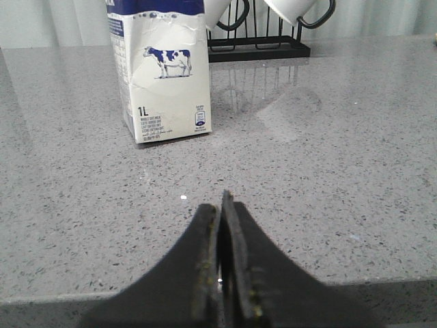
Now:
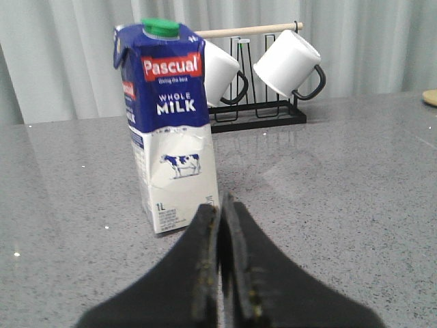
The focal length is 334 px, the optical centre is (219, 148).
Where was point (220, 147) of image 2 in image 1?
[214, 78]
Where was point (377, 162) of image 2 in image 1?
[387, 91]
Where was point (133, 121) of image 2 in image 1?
[112, 4]
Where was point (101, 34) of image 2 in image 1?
out of view
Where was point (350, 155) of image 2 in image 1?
[357, 84]
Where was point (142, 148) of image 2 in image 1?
[122, 36]
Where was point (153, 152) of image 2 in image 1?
[135, 41]
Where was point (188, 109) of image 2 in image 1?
out of view
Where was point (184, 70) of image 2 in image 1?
out of view
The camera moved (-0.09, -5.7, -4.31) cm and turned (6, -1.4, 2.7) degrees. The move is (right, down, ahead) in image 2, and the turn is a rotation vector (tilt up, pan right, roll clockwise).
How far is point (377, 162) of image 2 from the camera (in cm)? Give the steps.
In image 1: (387, 91)
Lens distortion: small
Without the rotation = (387, 91) rotated by (-6, 1.4, -2.7) degrees = (393, 118)
Shift in y = 118 - 162 = -44 px
Pixels from centre = 118 - 148 = -30 px
Depth = (focal length * move down - pixels from centre * move ahead) / shift = (334 * (-5.7) - (-30) * (-4.31)) / (-44) = (-1903.8 - 129.3) / (-44) = -2033.1 / (-44) = 46.2 cm
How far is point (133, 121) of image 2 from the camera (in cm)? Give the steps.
In image 1: (112, 4)
Lens distortion: small
Without the rotation = (112, 4) rotated by (-6, 1.4, -2.7) degrees = (119, 49)
Shift in y = 49 - 121 = -72 px
Pixels from centre = 49 - 148 = -99 px
Depth = (focal length * move down - pixels from centre * move ahead) / shift = (334 * (-5.7) - (-99) * (-4.31)) / (-72) = (-1903.8 - 426.69) / (-72) = -2330.49 / (-72) = 32.4 cm
